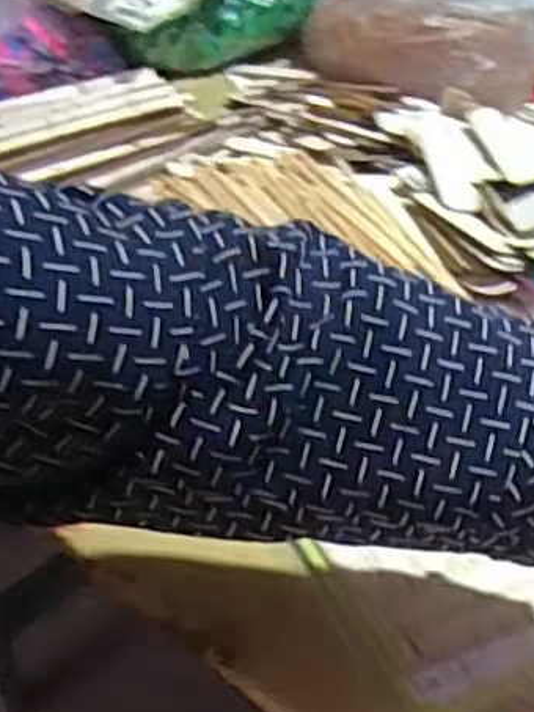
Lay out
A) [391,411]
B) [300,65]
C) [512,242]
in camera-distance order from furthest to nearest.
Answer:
[300,65] > [512,242] > [391,411]

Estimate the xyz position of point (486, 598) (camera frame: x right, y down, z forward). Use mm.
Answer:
(106, 117, 428)

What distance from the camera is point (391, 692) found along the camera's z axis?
0.39 m

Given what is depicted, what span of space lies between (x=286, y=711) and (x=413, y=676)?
5.8 centimetres

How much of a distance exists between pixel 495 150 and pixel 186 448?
0.56m

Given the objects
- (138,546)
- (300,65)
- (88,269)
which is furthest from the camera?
(300,65)

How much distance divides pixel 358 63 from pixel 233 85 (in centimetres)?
13.3

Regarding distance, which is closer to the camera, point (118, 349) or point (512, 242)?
point (118, 349)

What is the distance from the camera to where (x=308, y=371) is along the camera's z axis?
12.01 inches

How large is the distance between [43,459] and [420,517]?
13.0 centimetres

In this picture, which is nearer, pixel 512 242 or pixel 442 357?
pixel 442 357

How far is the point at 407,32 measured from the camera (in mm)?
888

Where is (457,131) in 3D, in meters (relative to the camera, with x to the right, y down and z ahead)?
(0.166, -0.195, 0.786)

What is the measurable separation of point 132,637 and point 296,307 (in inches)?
36.58

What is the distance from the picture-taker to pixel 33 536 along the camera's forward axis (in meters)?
1.05

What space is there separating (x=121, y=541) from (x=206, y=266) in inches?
8.34

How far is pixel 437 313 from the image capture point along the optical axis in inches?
12.74

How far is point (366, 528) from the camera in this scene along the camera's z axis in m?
0.32

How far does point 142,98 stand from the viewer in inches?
32.70

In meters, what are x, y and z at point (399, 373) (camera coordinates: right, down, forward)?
(0.046, 0.006, 0.311)

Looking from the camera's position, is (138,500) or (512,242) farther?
(512,242)

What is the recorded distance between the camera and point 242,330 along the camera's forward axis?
30.5cm

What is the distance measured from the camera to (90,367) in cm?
27.7
